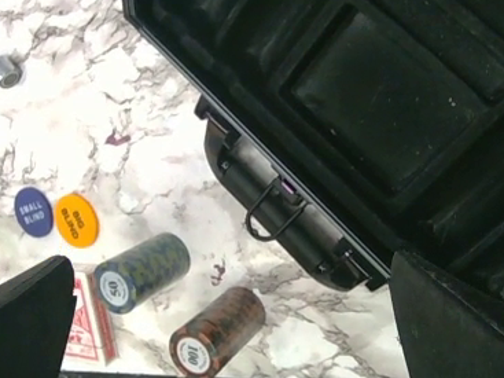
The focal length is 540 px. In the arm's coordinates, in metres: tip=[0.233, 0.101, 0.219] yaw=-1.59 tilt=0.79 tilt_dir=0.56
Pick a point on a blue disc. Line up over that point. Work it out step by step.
Blue disc: pixel (33, 210)
Going straight down, the gripper lands at: (406, 157)
Error right in the image ≈ -0.340 m
Error up in the image ≈ -0.074 m
Image right, in the arm's axes = (cos(yaw), sin(yaw)) = (cos(-1.59), sin(-1.59)) = (-0.019, -1.000)
Image up, in the arm's axes = (-sin(yaw), cos(yaw)) = (1.000, -0.019)
Move = error right × image right + error up × image up = -0.340 × (-0.019, -1.000) + (-0.074) × (1.000, -0.019) = (-0.068, 0.341) m
New position = tip + move = (0.233, 0.101) + (-0.068, 0.341) = (0.165, 0.442) m
Distance to move = √((-0.068)² + 0.341²) = 0.348 m
Lined up before moving (within 0.02 m)? 0.348 ≥ 0.02, so no
